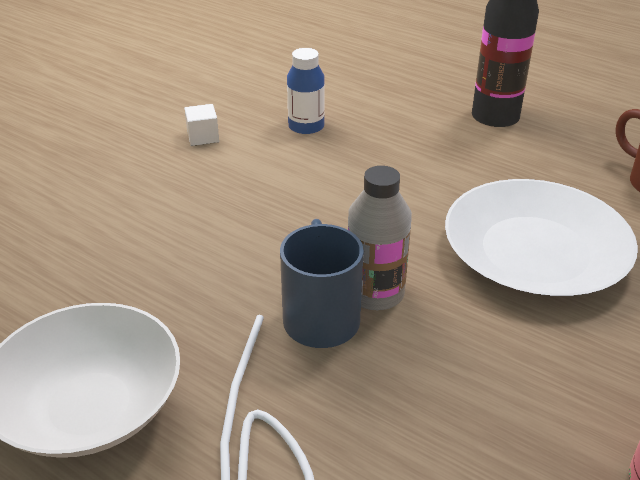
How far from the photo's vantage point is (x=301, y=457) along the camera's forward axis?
58.8 centimetres

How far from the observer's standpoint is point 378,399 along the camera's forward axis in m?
0.639

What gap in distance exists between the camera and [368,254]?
68.1cm

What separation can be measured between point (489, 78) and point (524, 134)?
8.1 centimetres

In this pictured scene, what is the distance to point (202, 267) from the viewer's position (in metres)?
0.767

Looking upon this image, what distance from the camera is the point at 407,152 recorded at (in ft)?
3.042

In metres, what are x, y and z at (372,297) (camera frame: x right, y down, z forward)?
(0.047, 0.052, 0.710)

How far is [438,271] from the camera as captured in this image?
2.500 feet

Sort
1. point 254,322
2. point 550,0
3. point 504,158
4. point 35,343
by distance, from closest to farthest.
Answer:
point 35,343, point 254,322, point 504,158, point 550,0

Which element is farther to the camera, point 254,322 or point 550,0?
point 550,0

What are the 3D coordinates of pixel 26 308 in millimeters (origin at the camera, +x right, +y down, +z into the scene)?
(-268, 62, 722)

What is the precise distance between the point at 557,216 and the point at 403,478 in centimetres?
36.1

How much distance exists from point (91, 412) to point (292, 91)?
461mm

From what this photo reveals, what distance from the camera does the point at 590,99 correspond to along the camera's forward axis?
1.026m

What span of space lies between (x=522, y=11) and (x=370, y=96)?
0.752ft

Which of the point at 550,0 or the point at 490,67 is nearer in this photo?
the point at 490,67

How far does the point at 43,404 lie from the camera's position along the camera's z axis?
63.0cm
